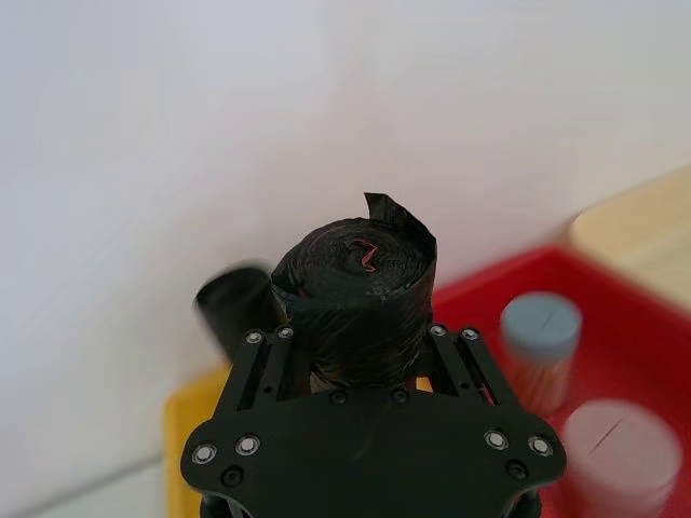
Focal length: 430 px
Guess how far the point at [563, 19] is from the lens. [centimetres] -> Close to 32 centimetres.
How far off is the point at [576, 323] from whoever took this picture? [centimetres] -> Looks like 29 centimetres.
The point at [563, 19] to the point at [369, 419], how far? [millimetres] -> Close to 344 millimetres.
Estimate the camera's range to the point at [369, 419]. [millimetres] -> Approximately 119 millimetres.
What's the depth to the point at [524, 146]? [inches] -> 14 inches from the camera.
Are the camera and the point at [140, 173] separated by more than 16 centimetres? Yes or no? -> yes
